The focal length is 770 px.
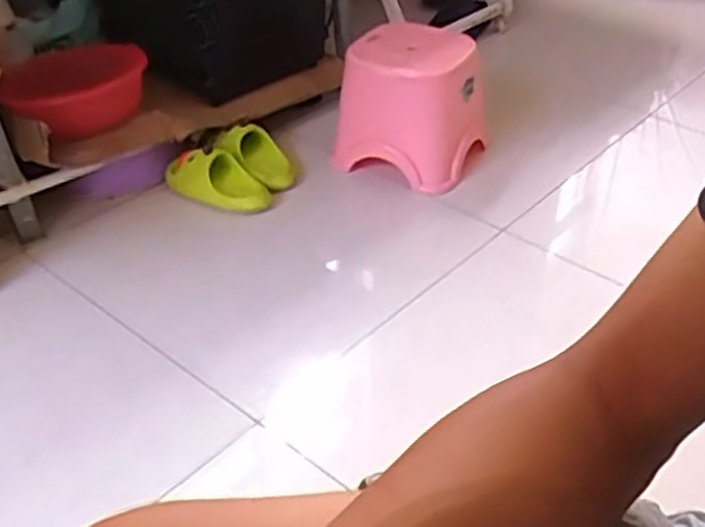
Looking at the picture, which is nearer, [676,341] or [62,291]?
[676,341]

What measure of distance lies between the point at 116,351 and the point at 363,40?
0.697 metres

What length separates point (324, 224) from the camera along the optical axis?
139.6 cm

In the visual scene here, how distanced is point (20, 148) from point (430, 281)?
0.675 m

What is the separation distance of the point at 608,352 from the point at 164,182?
46.59 inches

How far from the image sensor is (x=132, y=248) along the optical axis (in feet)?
4.303

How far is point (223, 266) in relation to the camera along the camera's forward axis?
129.5 cm

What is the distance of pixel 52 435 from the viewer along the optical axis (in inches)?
40.38

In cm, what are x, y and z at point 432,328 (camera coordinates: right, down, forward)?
(12.9, 10.4, 122.3)

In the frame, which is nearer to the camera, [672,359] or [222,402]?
[672,359]

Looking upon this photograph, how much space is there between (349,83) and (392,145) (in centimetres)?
13.4

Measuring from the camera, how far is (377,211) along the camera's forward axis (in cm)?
142.6

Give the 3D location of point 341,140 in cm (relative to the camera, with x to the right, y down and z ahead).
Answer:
(-1.9, -23.0, 146.2)

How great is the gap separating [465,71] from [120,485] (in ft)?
2.978

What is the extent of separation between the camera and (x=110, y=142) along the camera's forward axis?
52.33 inches

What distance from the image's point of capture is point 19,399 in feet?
3.474

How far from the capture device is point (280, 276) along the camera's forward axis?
128.8 centimetres

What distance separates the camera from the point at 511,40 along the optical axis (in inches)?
74.43

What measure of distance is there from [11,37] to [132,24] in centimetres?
19.7

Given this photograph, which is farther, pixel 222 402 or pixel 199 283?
pixel 199 283

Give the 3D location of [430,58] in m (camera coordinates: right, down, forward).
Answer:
(0.140, -0.365, 1.386)

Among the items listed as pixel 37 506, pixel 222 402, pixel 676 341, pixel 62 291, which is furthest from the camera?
pixel 62 291

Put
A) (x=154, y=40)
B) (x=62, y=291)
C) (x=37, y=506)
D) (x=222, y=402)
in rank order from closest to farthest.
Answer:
(x=37, y=506) → (x=222, y=402) → (x=62, y=291) → (x=154, y=40)
